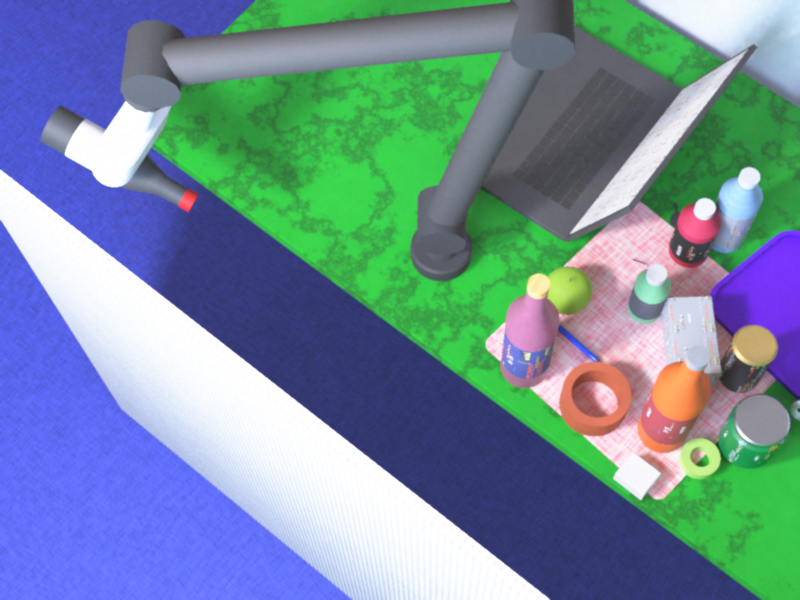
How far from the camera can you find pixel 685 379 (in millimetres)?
1779

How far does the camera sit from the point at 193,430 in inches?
97.47

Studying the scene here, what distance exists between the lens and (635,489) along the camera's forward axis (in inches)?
76.54

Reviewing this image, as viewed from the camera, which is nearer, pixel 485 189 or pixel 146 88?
pixel 146 88

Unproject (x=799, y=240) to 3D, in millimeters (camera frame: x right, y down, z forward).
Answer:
(648, -96, 2133)

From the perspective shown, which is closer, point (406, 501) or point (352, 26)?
point (352, 26)

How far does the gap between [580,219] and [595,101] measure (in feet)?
0.757

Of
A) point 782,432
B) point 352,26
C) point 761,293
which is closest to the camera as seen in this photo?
point 352,26

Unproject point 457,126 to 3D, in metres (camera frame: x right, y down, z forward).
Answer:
(0.098, -0.295, 2.240)

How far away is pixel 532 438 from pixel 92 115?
1.366 meters

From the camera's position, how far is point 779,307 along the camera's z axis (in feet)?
6.840

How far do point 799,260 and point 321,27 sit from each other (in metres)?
0.940

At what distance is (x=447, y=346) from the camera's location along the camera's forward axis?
207.3cm

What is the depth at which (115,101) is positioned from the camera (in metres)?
3.311

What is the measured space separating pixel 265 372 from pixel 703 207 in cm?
129.7

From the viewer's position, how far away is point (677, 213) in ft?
7.081

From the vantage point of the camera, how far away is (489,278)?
212.1cm

